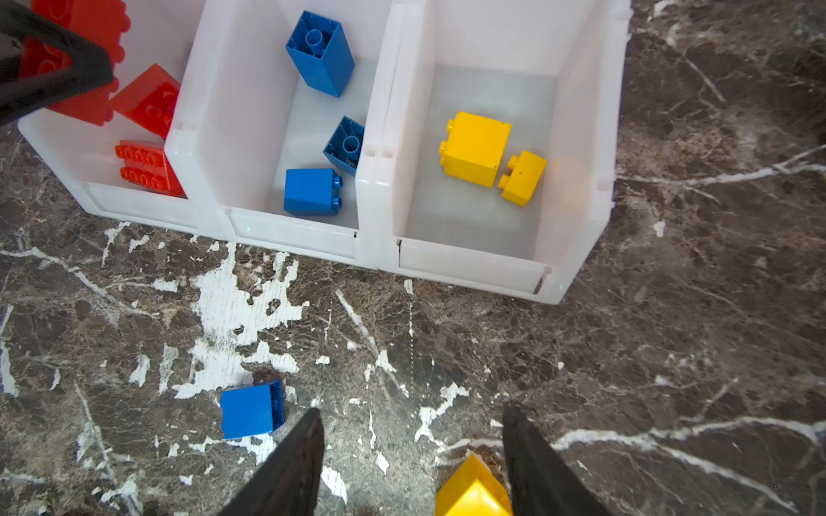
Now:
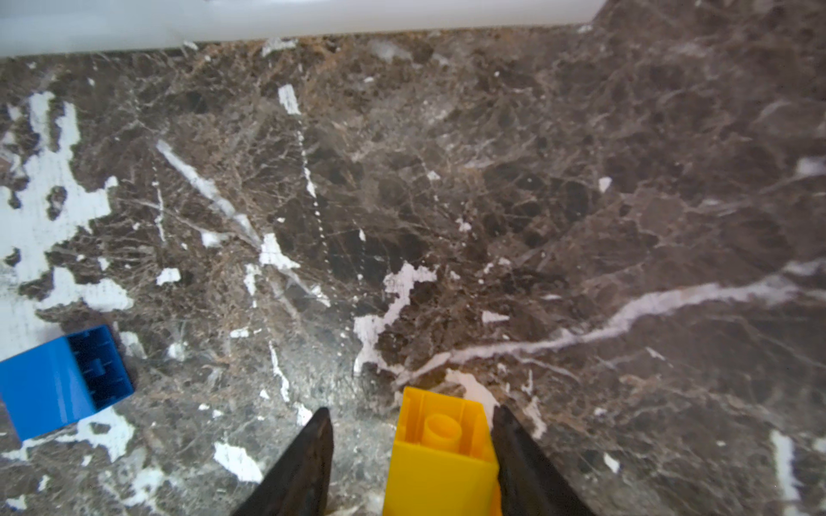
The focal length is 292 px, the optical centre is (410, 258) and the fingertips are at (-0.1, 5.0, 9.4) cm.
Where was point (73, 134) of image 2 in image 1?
[293, 275]
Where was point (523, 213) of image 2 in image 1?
[518, 370]
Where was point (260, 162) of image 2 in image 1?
[387, 312]
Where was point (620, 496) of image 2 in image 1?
out of view
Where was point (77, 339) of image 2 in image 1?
[272, 387]
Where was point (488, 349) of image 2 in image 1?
[491, 442]
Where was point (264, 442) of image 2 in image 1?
[353, 471]
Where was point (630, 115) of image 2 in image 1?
[575, 334]
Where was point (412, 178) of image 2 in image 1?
[464, 339]
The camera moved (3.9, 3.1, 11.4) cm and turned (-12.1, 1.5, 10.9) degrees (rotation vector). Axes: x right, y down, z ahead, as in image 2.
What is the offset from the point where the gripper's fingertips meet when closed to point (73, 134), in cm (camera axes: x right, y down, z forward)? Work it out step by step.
In image 1: (293, 275)
Lens distortion: small
Without the rotation = (293, 275) rotated by (12.1, -1.5, -10.9) degrees = (283, 236)
Shift in x = 283 - 73 = 210 px
Pixels from centre = 283 - 410 = -127 px
Depth = (focal length * move right - pixels from centre * move ahead) / shift = (292 * 3.9 - (-127) * 11.4) / 210 = (1138.8 - (-1447.8)) / 210 = 2586.6 / 210 = 12.3 cm
Right of the camera ~ -14.3 cm
Down from the camera ~ -4.9 cm
Offset = (right, down, depth) - fingertips = (-14.3, -4.9, 12.3) - (-0.1, 5.0, 9.4) = (-14.2, -9.9, 2.9) cm
Is that point where the fingertips would close? no
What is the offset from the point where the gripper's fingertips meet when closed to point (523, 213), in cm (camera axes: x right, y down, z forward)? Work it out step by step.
In image 1: (518, 370)
Lens distortion: small, but non-square pixels can throw off triangulation
Depth ~ 10.8 cm
Right of the camera ~ 4.2 cm
Down from the camera ~ -1.5 cm
Offset = (right, down, depth) - fingertips = (4.2, -1.5, 10.8) - (-0.1, 5.0, 9.4) = (4.3, -6.5, 1.4) cm
Is that point where the fingertips would close? no
